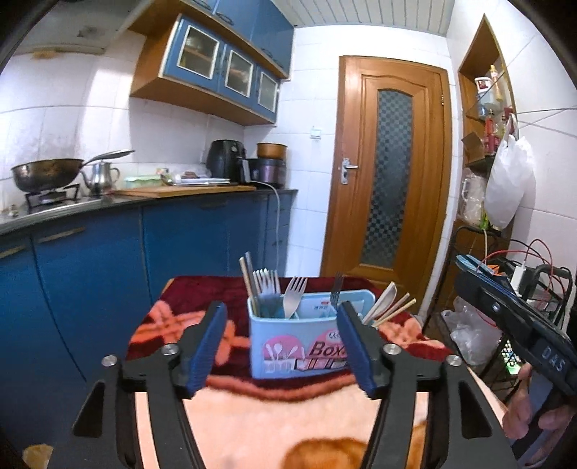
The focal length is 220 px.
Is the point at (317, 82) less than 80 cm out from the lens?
nope
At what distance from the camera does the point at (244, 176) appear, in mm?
1253
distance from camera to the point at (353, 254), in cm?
154.0
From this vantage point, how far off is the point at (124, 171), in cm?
88.2
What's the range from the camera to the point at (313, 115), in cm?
145.9
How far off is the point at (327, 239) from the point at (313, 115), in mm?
946
